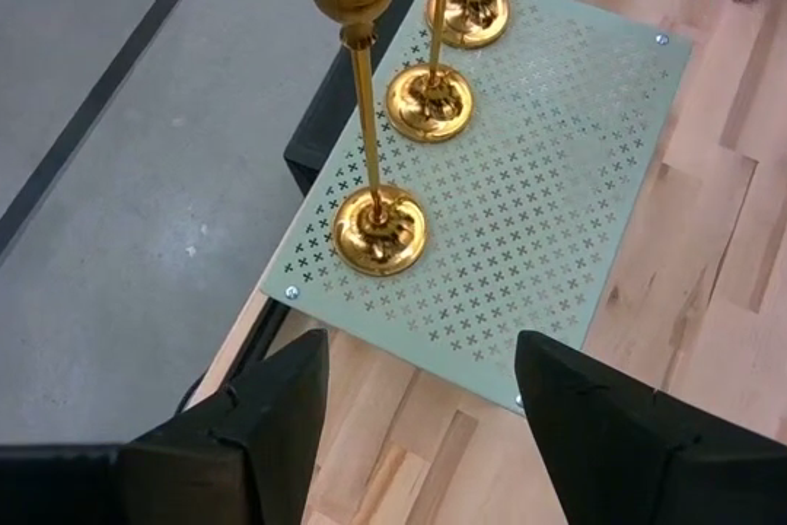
so is the gold candle stick holder at (379,226) left of the tool tip or what
=> yes
How far from the camera would you say the gold candle stick holder at (379,226) is, in inches?
=> about 12.7 inches
